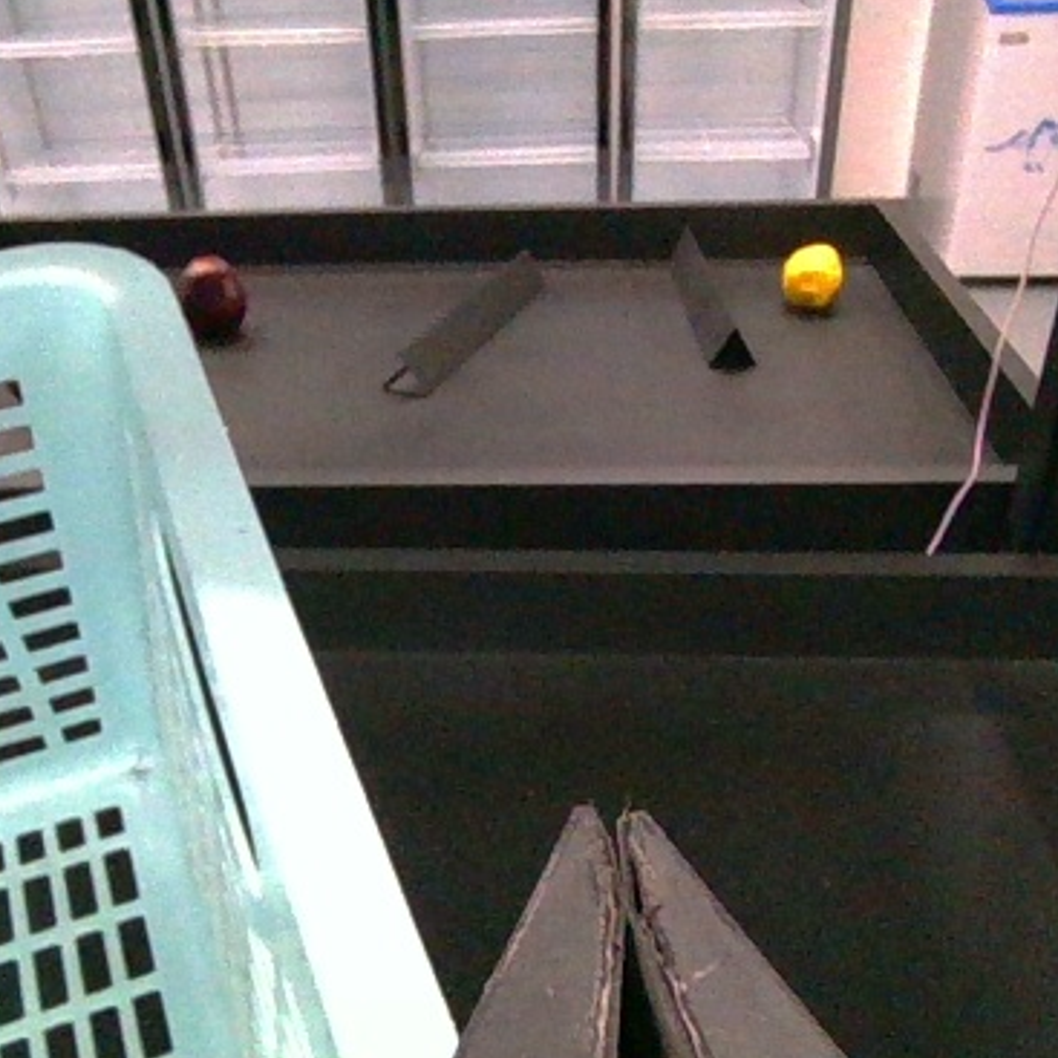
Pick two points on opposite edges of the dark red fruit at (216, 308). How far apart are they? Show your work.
Real size ≈ 9.3 cm
Endpoints: (196, 258), (229, 338)
Size in the image = sqrt((229 - 196)^2 + (338 - 258)^2) = 87 px
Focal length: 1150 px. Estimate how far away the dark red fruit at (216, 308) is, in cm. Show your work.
Distance = focal length * real size / size in the image = 1150 * 9.3 / 87 = 122.9 cm
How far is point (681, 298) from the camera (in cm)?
136.9
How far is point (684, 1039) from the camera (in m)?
0.072
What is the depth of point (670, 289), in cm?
140.5
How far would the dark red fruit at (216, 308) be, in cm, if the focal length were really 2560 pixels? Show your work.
Distance = focal length * real size / size in the image = 2560 * 9.3 / 87 = 273.7 cm
